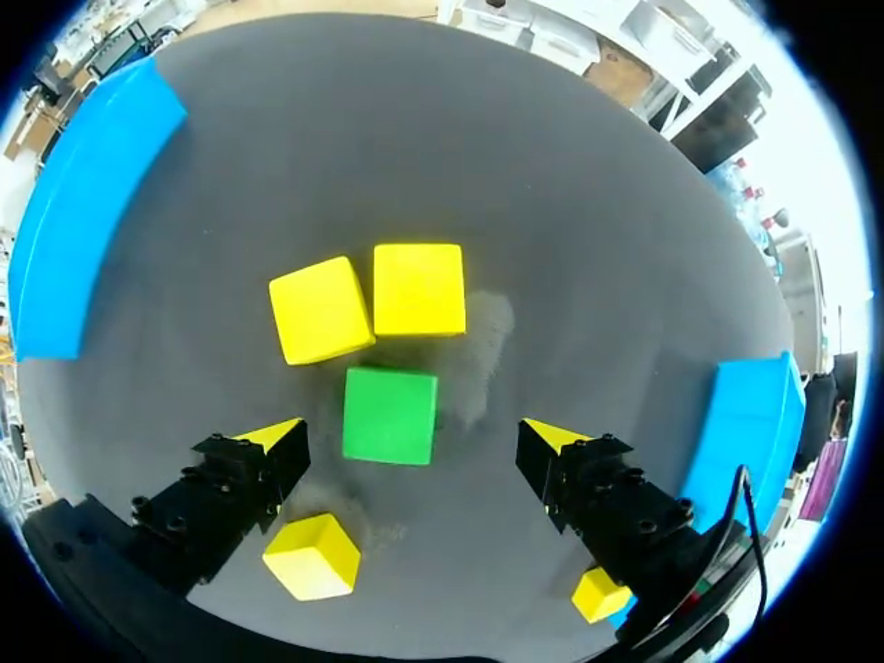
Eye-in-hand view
Ignore everything else; how wide is the green cube?
2.8 cm
